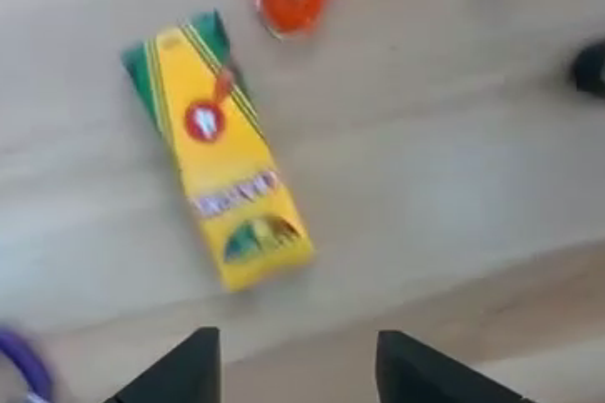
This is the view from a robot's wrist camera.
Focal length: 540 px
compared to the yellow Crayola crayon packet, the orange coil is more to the right in this shot.
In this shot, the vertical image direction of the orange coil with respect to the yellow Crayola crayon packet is up.
